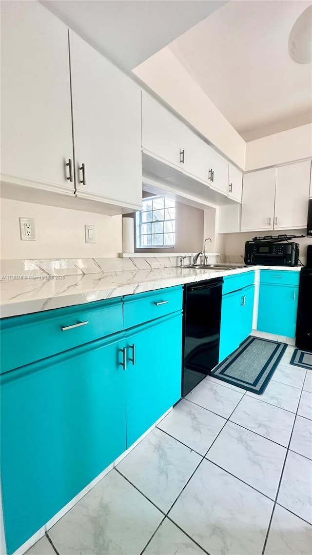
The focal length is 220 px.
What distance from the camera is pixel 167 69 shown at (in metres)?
1.56

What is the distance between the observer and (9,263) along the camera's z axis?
1.15 meters

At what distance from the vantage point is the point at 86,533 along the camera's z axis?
2.85 feet

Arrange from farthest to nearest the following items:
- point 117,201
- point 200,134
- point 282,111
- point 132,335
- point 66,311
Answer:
1. point 282,111
2. point 200,134
3. point 117,201
4. point 132,335
5. point 66,311

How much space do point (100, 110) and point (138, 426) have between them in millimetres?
1732

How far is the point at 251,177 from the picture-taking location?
2.92m

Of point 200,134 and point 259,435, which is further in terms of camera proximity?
point 200,134

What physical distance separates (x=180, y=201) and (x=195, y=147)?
0.74 meters

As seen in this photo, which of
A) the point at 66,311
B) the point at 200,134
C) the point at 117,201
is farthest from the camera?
the point at 200,134

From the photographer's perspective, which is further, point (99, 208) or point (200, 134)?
point (200, 134)

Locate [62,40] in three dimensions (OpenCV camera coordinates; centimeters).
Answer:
(-44, -110, 102)

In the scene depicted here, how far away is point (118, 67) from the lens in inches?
50.1

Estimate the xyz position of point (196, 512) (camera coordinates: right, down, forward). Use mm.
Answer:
(175, 1010, 941)

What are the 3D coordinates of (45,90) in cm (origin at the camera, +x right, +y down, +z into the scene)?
(-50, -84, 99)

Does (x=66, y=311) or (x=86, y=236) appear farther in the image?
(x=86, y=236)

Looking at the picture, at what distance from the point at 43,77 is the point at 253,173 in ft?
8.79

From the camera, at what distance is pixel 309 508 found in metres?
0.96

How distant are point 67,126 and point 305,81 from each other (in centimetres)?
248

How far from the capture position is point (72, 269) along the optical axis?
4.73 feet

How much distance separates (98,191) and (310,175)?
102 inches

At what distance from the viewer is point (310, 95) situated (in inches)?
92.7

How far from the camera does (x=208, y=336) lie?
5.73 feet

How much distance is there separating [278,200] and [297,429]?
8.07 feet
